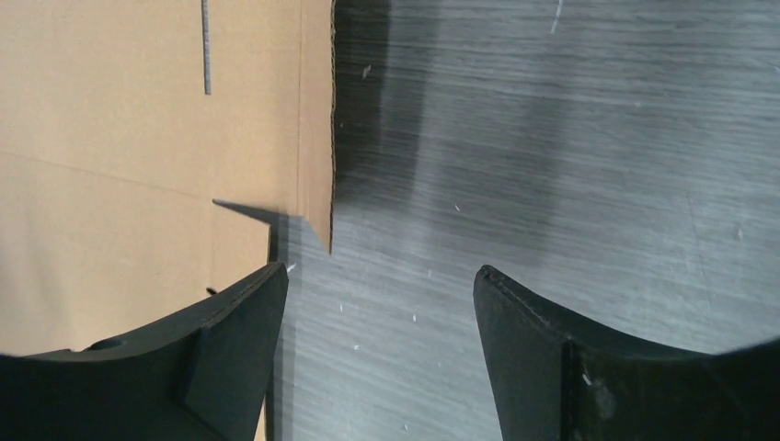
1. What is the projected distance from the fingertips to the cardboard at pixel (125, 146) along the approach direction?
12.3 centimeters
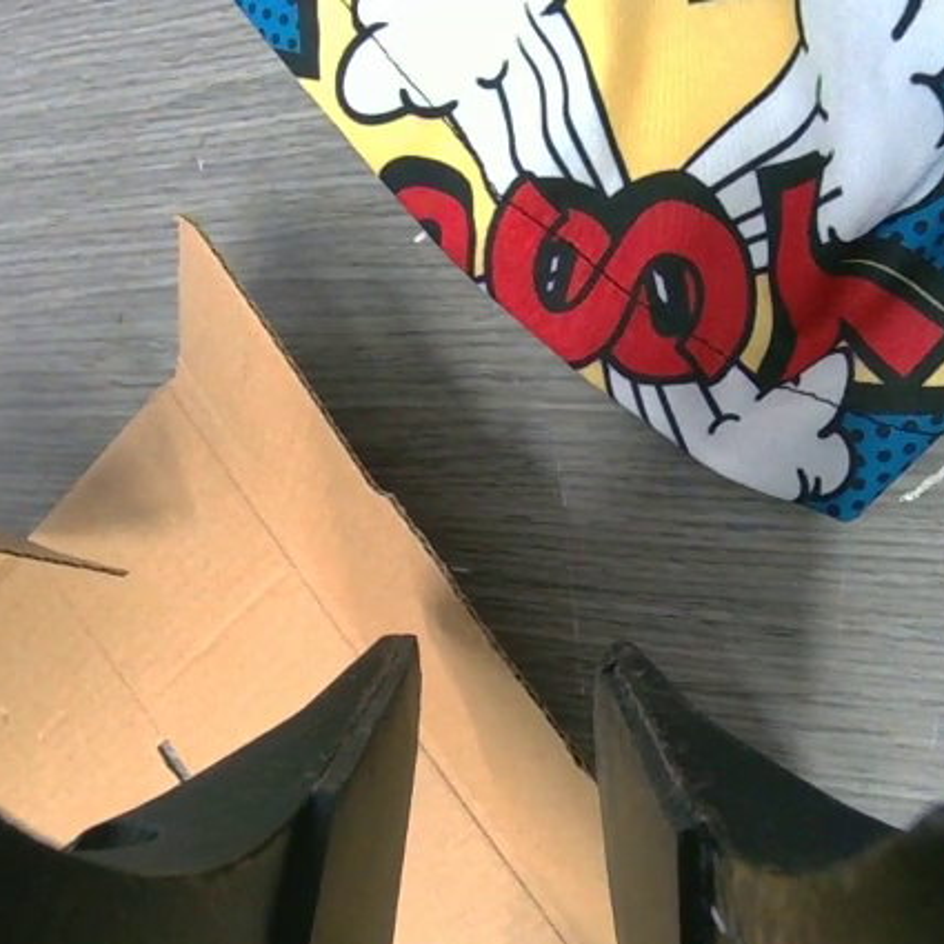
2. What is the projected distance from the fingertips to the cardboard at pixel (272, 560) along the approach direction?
5.0 centimeters
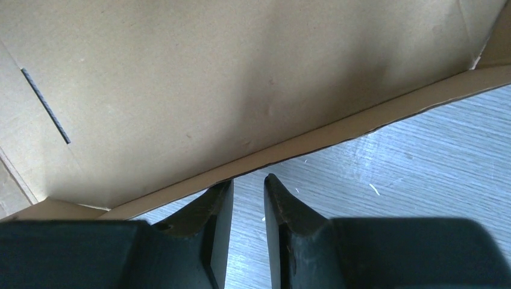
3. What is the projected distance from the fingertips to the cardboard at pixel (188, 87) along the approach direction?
5.6 centimeters
